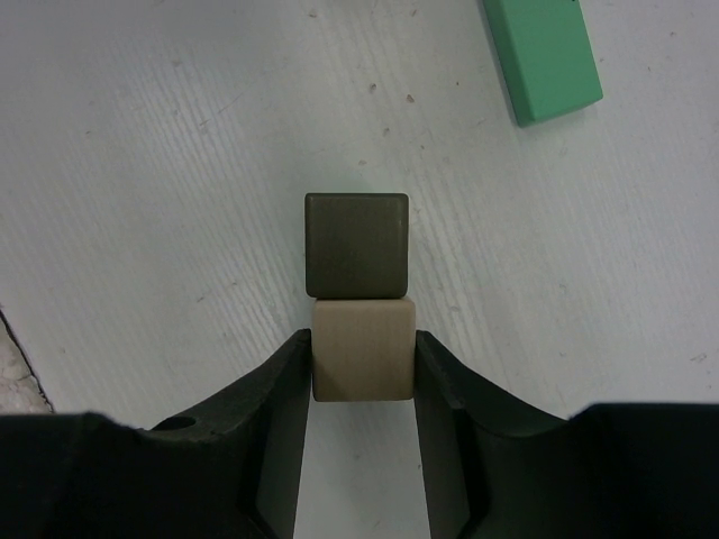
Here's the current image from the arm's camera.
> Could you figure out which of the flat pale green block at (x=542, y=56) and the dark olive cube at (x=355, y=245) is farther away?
the flat pale green block
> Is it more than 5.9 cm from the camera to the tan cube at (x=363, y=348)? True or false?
true
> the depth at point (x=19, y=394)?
about 17.5 cm
